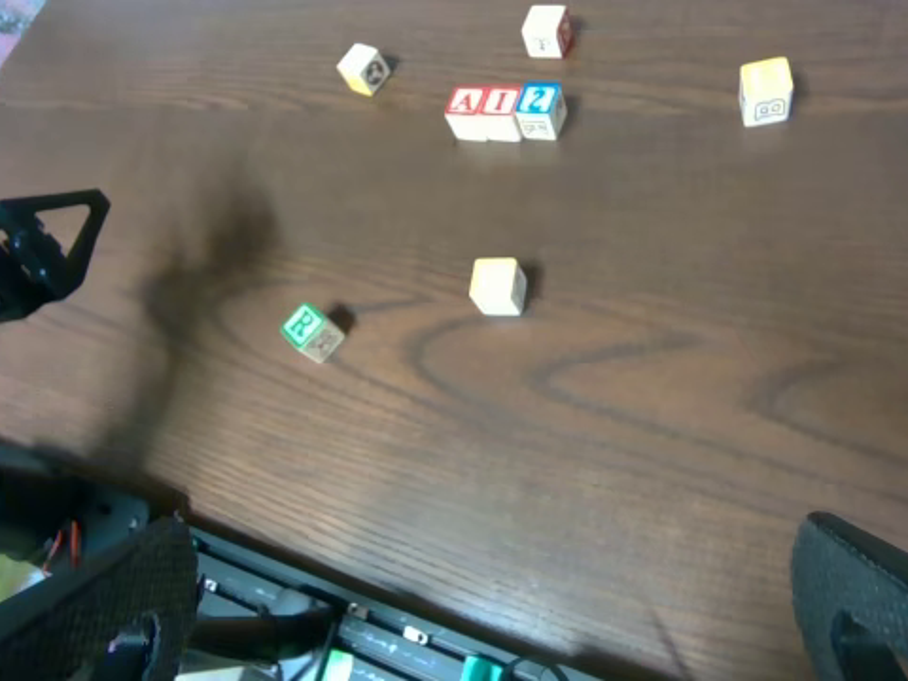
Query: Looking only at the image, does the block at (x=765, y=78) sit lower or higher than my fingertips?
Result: higher
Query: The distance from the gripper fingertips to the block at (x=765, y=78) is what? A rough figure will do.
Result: approx. 17 inches
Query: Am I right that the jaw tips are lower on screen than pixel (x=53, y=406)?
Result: yes
